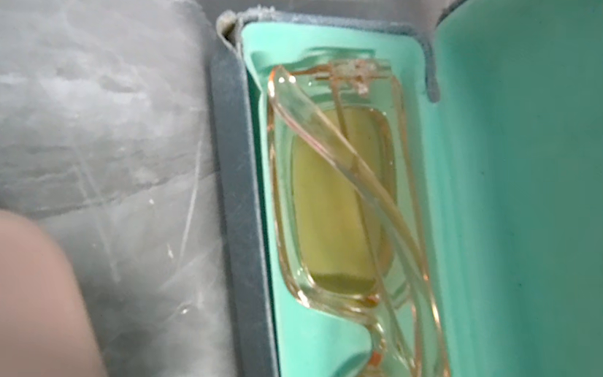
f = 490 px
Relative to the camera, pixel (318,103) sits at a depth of 131 millimeters.
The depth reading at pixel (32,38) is 110 millimeters.
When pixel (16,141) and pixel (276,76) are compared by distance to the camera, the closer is pixel (16,141).
